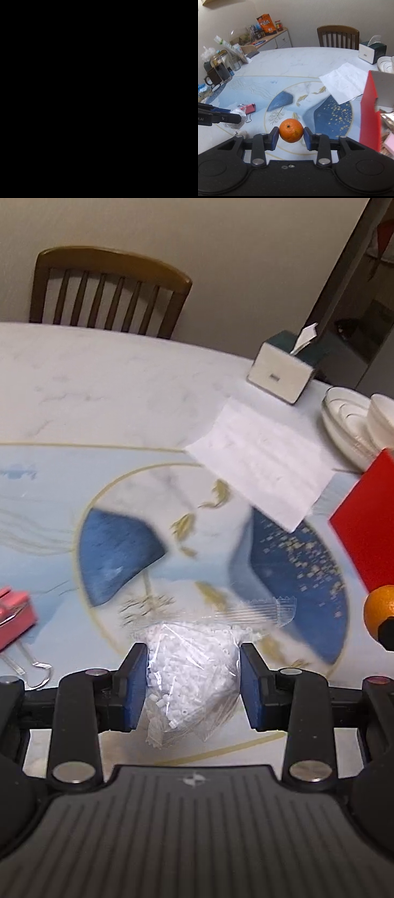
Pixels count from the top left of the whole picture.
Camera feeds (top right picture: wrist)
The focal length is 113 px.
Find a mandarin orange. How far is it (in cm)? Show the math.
Pixel: (291, 130)
Edge pixels: (291, 118), (291, 143)
Size in the image = 143 - 118 = 25 px
Actual size ≈ 3.1 cm
Depth = focal length × actual size / size in the image = 113 × 3.1 / 25 = 14.0 cm
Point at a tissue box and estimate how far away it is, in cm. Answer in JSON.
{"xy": [369, 53], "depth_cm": 35.6}
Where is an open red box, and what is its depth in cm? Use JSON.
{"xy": [369, 114], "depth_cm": 17.1}
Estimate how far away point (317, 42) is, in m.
1.133
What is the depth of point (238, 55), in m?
0.618
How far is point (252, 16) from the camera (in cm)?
98.5
